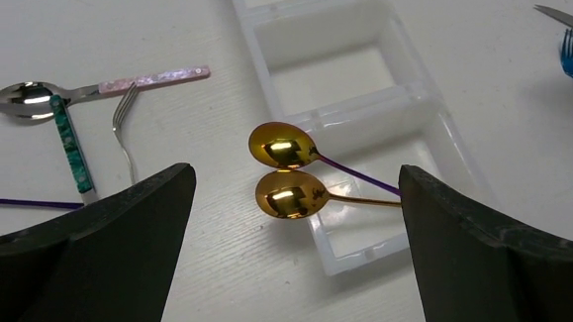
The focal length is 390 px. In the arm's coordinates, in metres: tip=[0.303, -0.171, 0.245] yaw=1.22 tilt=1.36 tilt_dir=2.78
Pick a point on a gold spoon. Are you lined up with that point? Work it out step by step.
Gold spoon: pixel (287, 194)
Spot straight below the gripper: (283, 262)
Gap right in the image ≈ 0.001 m
Gap up in the image ≈ 0.036 m
Image right, in the arm's axes = (cos(yaw), sin(yaw)) = (cos(1.22), sin(1.22)) = (0.344, 0.939)
Image up, in the arm's axes = (-sin(yaw), cos(yaw)) = (-0.939, 0.344)
Move = gap right · image right + gap up · image up = 0.001 · (0.344, 0.939) + 0.036 · (-0.939, 0.344) = (-0.033, 0.013) m
Goal = tip + move = (0.303, -0.171) + (-0.033, 0.013) = (0.270, -0.158) m
Distance to move = √((-0.033)² + 0.013²) = 0.035 m
Lined up (within 0.02 m)? 0.035 ≥ 0.02, so no
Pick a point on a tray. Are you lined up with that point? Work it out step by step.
Tray: pixel (343, 75)
Spot straight below the gripper: (283, 262)
Gap right in the image ≈ 0.060 m
Gap up in the image ≈ 0.202 m
Image right, in the arm's axes = (cos(yaw), sin(yaw)) = (cos(1.22), sin(1.22)) = (0.344, 0.939)
Image up, in the arm's axes = (-sin(yaw), cos(yaw)) = (-0.939, 0.344)
Move = gap right · image right + gap up · image up = 0.060 · (0.344, 0.939) + 0.202 · (-0.939, 0.344) = (-0.169, 0.126) m
Goal = tip + move = (0.303, -0.171) + (-0.169, 0.126) = (0.134, -0.045) m
Distance to move = √((-0.169)² + 0.126²) = 0.211 m
Lined up (within 0.02 m)? 0.211 ≥ 0.02, so no
